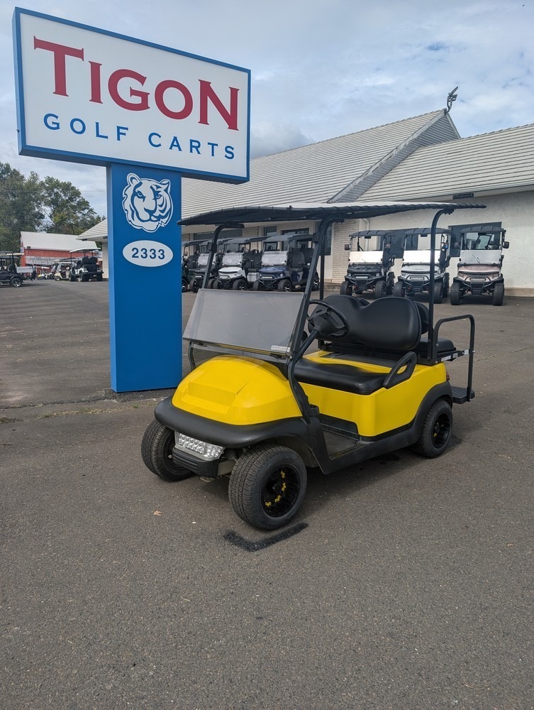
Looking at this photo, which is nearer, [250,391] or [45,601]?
[45,601]

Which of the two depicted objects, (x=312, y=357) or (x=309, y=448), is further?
(x=312, y=357)

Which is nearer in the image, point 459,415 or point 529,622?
point 529,622

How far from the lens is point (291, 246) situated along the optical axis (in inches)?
790

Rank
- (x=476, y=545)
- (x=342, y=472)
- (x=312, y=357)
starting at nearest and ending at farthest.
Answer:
1. (x=476, y=545)
2. (x=342, y=472)
3. (x=312, y=357)

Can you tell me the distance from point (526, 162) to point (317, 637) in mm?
18377

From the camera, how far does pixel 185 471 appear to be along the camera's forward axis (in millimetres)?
3789

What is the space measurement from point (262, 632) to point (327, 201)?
19.7 metres

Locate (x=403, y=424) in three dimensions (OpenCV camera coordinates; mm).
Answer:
(1035, 526, 4016)

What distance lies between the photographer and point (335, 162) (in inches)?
977

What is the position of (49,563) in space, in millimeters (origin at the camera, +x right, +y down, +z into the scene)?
(-1143, 1097, 2783)

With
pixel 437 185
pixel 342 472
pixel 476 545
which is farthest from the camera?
pixel 437 185

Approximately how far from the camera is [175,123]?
19.7ft

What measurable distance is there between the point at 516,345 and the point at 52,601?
8.89 m

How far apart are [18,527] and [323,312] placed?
2259mm

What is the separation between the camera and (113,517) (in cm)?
328

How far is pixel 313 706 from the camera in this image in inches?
75.3

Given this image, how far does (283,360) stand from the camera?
3285mm

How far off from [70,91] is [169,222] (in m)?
1.62

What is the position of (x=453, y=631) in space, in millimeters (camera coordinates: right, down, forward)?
(809, 1198, 2291)

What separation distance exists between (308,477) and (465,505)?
1.09 metres

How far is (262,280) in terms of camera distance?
19.5 metres

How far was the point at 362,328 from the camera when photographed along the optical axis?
4.54 m
